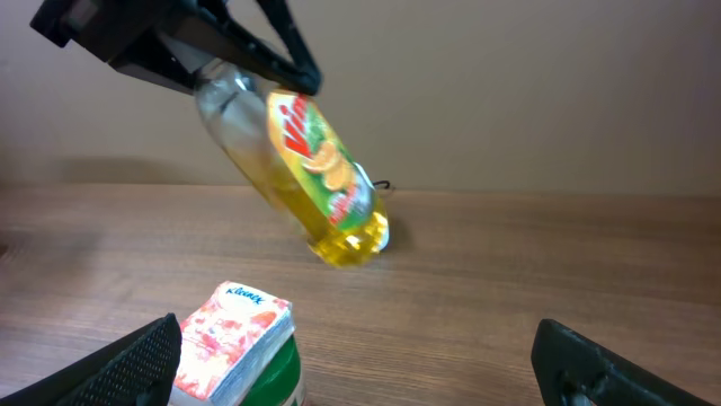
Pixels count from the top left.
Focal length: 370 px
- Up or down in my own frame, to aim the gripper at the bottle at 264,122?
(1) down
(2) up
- (2)
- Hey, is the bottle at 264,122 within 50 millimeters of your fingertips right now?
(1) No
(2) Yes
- (1)
